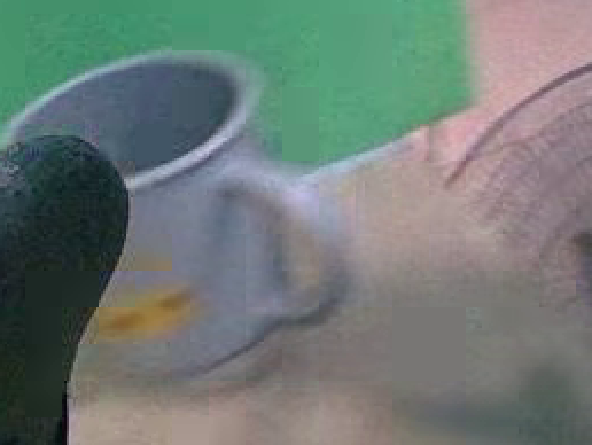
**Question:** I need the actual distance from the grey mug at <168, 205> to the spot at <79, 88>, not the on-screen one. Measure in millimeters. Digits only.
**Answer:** 72

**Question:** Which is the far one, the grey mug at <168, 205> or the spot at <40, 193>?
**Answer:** grey mug at <168, 205>

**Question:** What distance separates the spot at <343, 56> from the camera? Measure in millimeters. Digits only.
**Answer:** 371

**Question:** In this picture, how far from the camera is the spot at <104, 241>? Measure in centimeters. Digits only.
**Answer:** 9.5

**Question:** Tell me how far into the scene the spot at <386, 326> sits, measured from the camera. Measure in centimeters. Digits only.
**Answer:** 32.4

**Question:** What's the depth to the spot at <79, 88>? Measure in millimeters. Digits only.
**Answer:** 318

